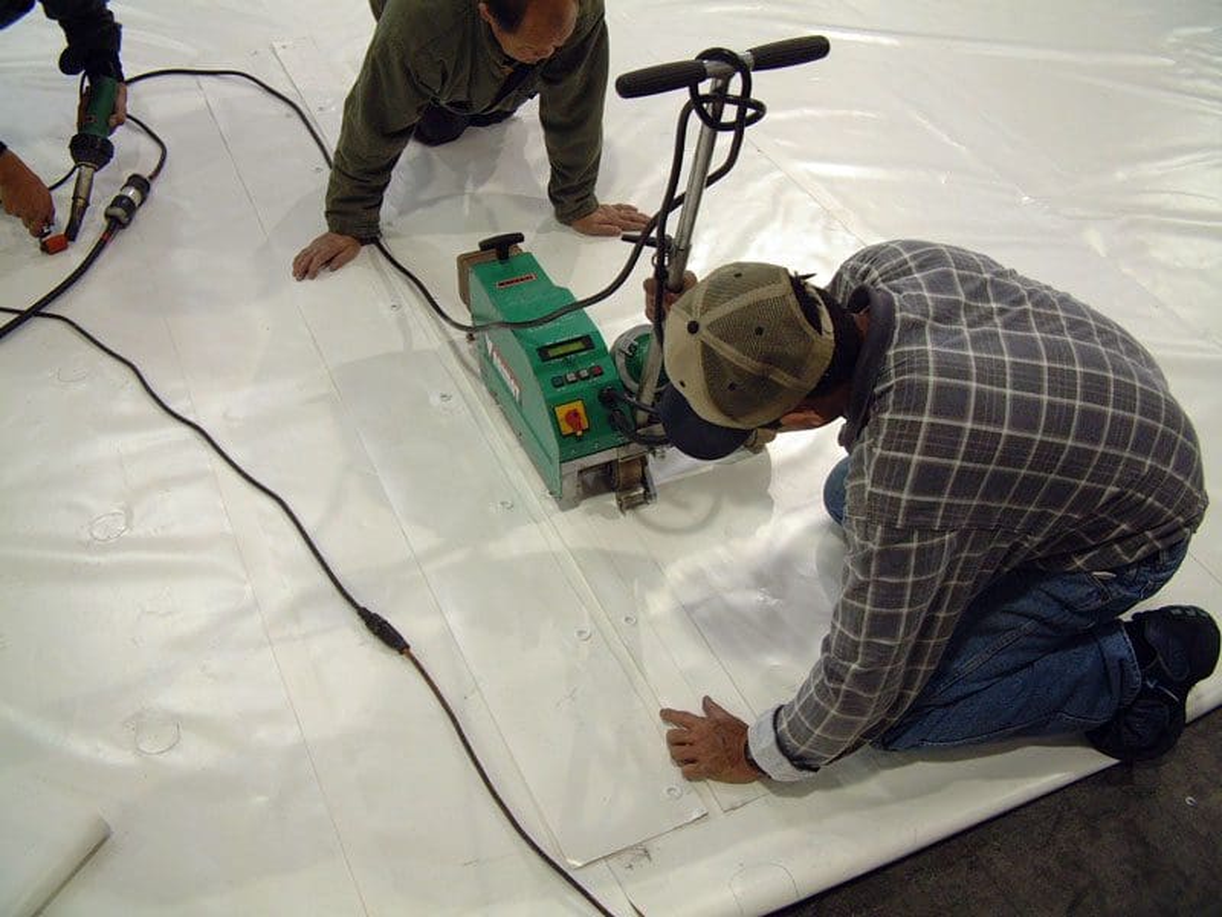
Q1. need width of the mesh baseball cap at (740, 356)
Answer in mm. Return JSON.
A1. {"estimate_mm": 199}

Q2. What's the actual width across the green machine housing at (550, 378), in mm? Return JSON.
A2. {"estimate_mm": 196}

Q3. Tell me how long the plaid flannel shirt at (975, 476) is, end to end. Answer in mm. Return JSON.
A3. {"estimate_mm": 706}

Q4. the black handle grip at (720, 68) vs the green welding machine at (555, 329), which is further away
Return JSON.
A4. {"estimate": "green welding machine"}

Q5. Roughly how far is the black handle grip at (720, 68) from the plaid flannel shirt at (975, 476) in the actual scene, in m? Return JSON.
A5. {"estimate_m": 0.620}

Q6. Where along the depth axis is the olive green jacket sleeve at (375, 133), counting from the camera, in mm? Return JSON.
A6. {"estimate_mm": 2238}

